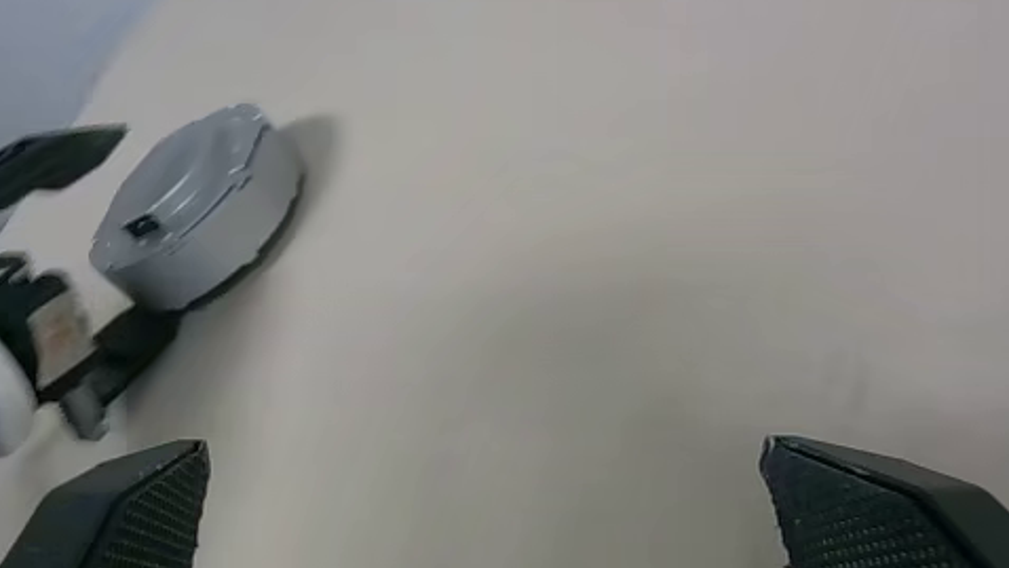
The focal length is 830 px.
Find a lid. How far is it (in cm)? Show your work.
Pixel: (197, 163)
Opposite edges: (92, 261), (260, 110)
Apparent span = sqrt((260 - 92)^2 + (261 - 110)^2) = 226 px
Actual span ≈ 9.9 cm
Depth = focal length * actual span / apparent span = 830 * 9.9 / 226 = 36.4 cm
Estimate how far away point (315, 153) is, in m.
0.361
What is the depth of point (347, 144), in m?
0.345
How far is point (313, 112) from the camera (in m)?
0.382
